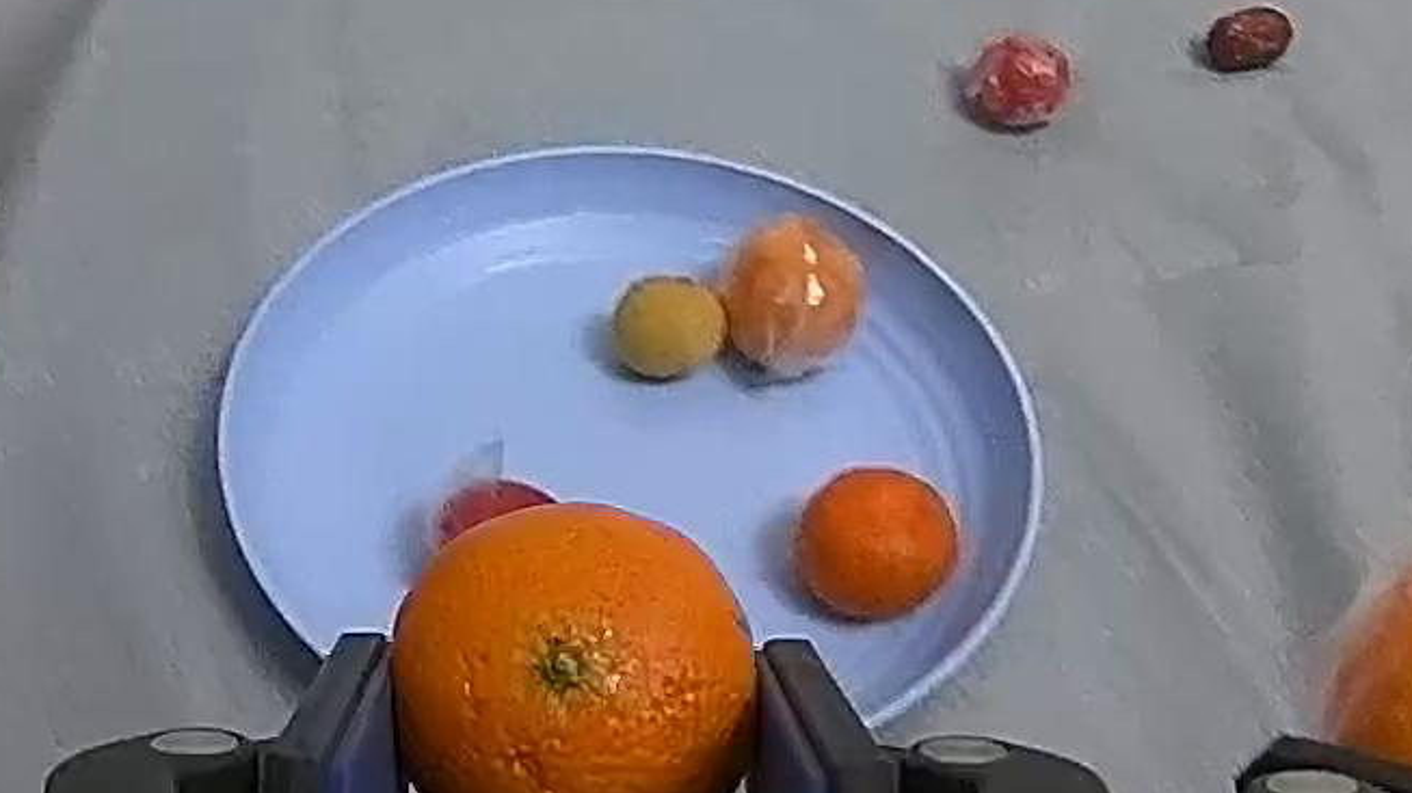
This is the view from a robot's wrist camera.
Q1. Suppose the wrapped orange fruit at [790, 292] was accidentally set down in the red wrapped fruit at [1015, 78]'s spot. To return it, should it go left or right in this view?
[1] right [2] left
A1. [2] left

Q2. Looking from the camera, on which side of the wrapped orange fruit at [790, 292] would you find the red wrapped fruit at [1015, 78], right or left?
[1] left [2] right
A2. [2] right

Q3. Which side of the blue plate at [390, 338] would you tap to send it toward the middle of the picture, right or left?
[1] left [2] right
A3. [1] left

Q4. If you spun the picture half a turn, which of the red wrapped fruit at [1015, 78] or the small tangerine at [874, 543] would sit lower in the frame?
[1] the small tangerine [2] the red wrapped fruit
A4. [2] the red wrapped fruit

